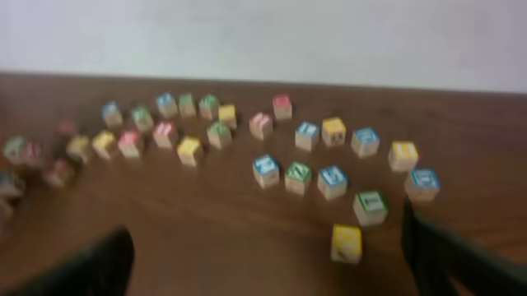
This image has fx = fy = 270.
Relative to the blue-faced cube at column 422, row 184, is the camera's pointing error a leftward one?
yes

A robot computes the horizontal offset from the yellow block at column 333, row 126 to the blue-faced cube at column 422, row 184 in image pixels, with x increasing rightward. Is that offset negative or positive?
positive

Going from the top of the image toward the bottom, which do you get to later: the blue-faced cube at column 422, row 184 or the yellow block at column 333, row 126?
the blue-faced cube

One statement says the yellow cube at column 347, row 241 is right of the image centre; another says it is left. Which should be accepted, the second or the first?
the first

